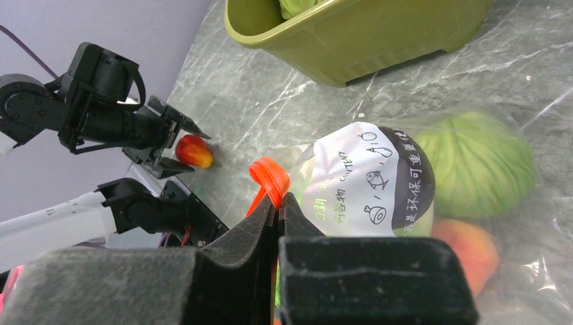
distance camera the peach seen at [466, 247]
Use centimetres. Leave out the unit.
24.5

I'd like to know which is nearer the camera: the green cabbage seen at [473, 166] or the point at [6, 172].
green cabbage seen at [473, 166]

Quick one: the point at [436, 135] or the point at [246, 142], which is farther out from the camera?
point at [246, 142]

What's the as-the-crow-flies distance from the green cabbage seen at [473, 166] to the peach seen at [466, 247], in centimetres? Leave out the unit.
6.9

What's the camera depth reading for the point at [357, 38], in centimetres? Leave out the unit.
29.2

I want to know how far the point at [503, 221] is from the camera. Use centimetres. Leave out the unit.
27.8

